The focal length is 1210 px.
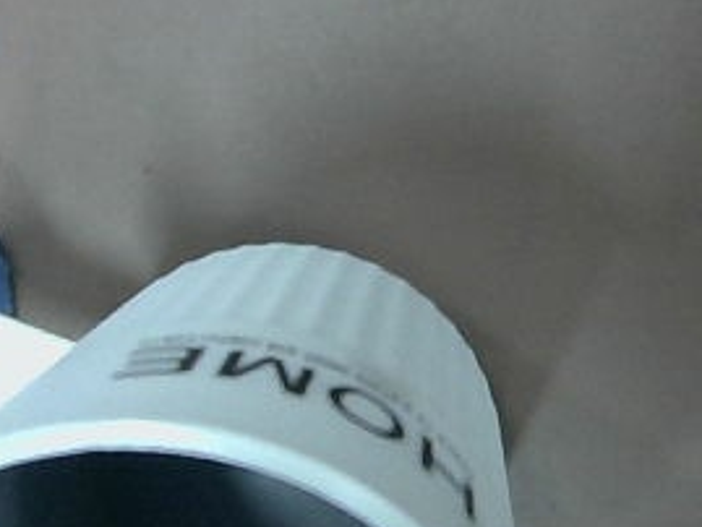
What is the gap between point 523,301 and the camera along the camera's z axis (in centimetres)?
21.3

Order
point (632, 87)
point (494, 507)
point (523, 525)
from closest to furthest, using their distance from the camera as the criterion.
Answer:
point (494, 507) < point (632, 87) < point (523, 525)

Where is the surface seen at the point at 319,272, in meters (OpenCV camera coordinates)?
(-0.005, 0.001, 0.193)

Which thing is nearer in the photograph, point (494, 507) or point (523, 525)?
point (494, 507)

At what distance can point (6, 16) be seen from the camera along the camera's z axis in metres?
0.214

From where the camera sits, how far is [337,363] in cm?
15.0

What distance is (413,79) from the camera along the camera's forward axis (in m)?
0.205

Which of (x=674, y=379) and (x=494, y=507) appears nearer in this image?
(x=494, y=507)

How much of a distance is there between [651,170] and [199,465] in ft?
0.309

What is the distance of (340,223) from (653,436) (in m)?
0.068

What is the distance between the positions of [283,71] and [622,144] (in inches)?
2.33

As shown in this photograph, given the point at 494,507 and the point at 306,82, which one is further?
the point at 306,82

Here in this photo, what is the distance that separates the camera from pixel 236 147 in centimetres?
21.4

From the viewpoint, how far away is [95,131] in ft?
0.713

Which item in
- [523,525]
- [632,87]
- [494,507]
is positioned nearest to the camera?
[494,507]

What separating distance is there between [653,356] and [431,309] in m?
0.041

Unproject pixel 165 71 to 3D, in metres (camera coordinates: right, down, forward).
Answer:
(-0.032, -0.033, 0.212)

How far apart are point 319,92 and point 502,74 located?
0.032 m

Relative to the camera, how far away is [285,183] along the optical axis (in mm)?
214

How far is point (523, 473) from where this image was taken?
22.3 cm

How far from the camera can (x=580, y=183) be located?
0.205 meters

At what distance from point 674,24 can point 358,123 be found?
55 mm

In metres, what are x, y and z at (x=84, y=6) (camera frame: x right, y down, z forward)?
(-0.046, -0.044, 0.211)
